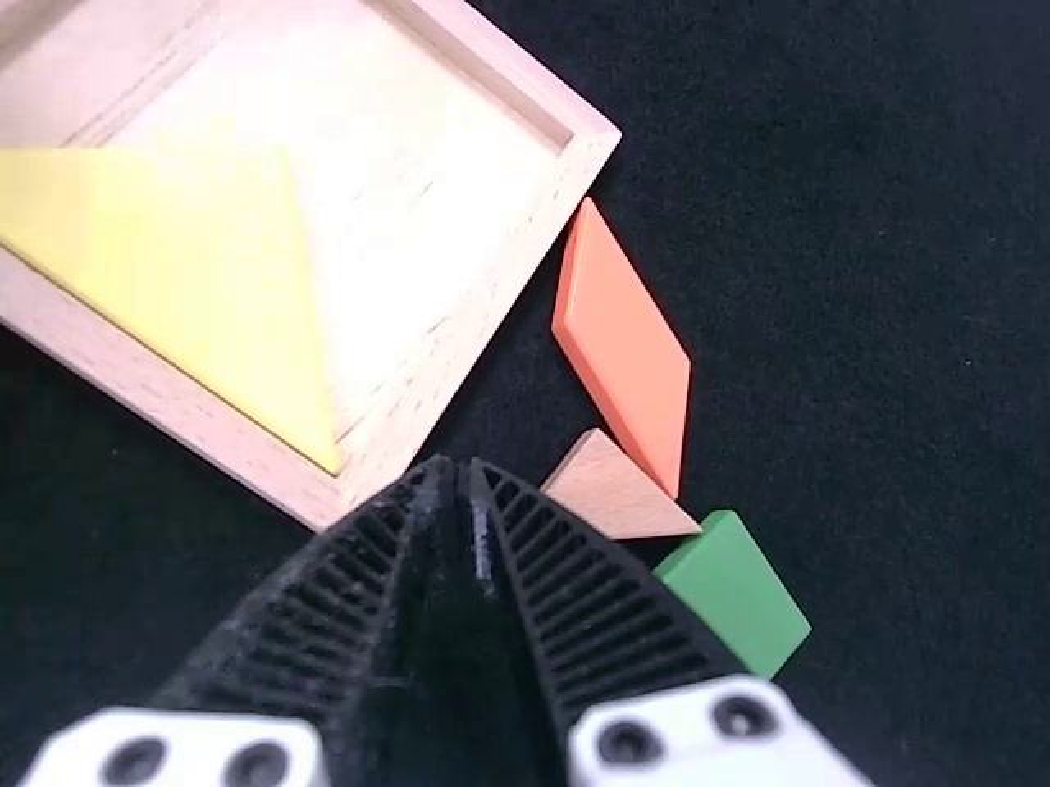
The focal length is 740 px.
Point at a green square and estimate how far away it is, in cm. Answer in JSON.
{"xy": [739, 592], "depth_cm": 16.8}
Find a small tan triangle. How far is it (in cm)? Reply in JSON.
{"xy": [616, 494], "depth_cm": 16.4}
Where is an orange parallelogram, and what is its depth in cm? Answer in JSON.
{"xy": [624, 345], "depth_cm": 17.9}
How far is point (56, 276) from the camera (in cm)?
13.8
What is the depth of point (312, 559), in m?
0.10
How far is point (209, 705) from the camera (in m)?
0.08
